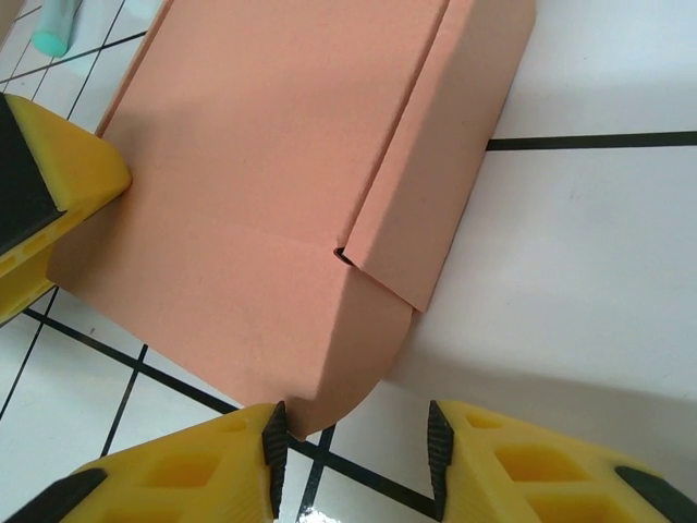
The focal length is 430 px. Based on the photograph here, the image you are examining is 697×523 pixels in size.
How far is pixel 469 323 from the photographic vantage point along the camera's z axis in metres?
0.113

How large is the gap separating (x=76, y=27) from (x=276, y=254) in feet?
1.374

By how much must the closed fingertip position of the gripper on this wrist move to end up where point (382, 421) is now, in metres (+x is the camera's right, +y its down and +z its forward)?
(0.007, 0.008, 0.024)

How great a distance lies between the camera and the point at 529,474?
2.82 inches

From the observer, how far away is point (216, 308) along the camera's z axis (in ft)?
0.367

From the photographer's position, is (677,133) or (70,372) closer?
(677,133)

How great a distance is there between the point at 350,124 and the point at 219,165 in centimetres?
4.5

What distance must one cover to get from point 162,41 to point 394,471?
18.1 cm

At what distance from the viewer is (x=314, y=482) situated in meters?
0.121

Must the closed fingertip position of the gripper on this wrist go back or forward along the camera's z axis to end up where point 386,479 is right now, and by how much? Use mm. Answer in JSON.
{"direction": "forward", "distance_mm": 18}

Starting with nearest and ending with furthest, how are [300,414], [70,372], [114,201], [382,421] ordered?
[300,414], [382,421], [114,201], [70,372]

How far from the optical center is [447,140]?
4.30 inches

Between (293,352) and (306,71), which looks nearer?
(293,352)

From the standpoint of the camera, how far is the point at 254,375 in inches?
3.96

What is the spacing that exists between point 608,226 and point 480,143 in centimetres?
4.1

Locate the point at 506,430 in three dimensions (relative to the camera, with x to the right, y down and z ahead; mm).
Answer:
(27, 28, 74)

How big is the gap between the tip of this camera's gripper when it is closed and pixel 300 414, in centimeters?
1.3

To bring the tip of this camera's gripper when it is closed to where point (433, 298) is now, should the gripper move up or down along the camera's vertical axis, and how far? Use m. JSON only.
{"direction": "up", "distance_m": 0.025}

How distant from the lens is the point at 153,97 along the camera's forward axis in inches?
6.45

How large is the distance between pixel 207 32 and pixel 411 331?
13.1 centimetres

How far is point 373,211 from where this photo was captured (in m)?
0.096

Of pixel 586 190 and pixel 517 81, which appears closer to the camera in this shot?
pixel 586 190

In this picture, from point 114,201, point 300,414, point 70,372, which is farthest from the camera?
point 70,372

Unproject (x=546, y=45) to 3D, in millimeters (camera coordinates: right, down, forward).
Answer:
(60, -67, 129)

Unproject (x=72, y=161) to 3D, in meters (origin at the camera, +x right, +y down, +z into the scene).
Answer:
(-0.082, -0.031, 0.127)

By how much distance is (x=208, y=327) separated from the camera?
112mm

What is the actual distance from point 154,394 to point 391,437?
10.4 cm
